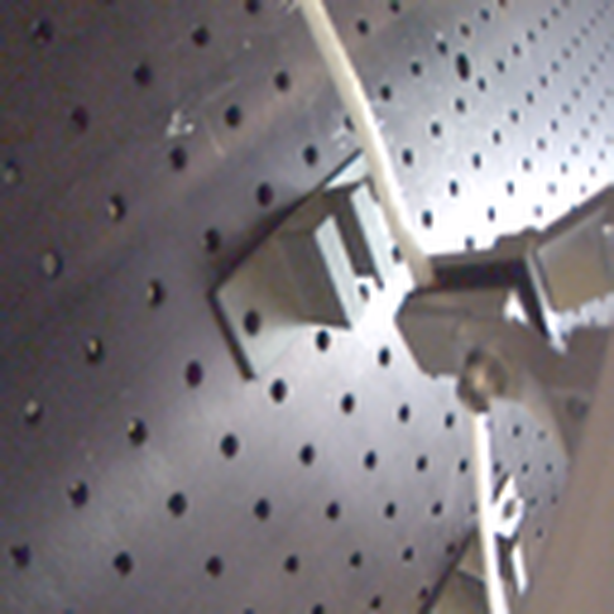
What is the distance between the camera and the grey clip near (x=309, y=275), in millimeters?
Approx. 176 millimeters

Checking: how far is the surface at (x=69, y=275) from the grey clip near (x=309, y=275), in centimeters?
Approx. 8.1 centimeters

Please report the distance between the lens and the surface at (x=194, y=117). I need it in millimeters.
Approx. 165 millimeters

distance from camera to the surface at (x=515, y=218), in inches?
Approx. 11.2 inches

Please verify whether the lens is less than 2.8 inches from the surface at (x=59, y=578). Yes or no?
No

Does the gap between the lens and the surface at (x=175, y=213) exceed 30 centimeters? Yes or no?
No

